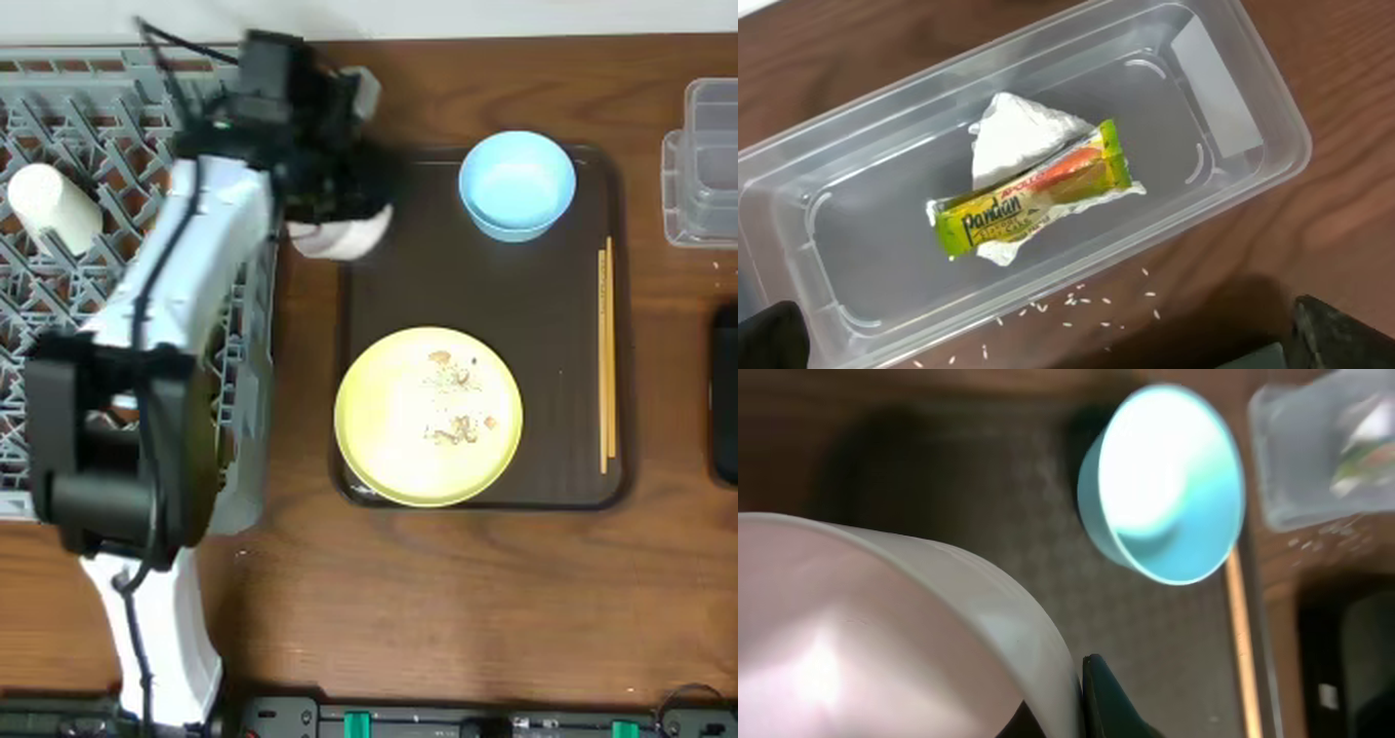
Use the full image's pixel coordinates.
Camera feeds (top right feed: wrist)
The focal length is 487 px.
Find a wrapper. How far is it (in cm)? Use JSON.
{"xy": [1033, 197], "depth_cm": 31.2}
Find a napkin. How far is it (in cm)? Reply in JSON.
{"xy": [1026, 135], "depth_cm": 31.3}
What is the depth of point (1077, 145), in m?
0.314
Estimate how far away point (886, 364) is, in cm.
33.8
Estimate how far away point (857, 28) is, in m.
0.372
